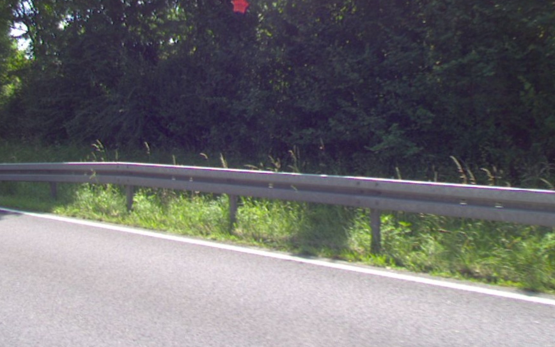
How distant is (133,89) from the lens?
15.0 meters

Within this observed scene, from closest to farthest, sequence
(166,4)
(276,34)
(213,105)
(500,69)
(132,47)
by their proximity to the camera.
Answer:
(500,69), (276,34), (213,105), (166,4), (132,47)

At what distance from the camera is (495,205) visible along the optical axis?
618cm

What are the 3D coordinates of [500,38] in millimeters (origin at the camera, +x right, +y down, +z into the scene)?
(3317, -1976, 9707)

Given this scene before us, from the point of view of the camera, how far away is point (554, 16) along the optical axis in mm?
9135

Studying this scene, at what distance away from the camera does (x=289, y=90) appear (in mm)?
12473

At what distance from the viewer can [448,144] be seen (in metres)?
10.5

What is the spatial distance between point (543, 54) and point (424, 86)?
68.6 inches

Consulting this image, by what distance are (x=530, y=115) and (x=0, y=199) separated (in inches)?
349

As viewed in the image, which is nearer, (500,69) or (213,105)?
(500,69)

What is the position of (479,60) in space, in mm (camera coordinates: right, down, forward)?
(3003, -1650, 9667)

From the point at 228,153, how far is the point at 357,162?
345cm

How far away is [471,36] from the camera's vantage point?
10.1 m

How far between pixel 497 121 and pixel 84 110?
34.9ft

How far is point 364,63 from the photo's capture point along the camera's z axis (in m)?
10.7

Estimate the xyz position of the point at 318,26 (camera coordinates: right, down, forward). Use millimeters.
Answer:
(728, -2555, 11324)

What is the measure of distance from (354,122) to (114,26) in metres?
7.66

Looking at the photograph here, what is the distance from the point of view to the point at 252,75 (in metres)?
13.0

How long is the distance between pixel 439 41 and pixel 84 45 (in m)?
9.90

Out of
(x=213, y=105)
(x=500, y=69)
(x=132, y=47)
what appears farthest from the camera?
(x=132, y=47)

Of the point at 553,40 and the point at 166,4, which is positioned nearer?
the point at 553,40

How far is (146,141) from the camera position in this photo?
15.3 meters

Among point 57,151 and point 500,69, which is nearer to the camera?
point 500,69
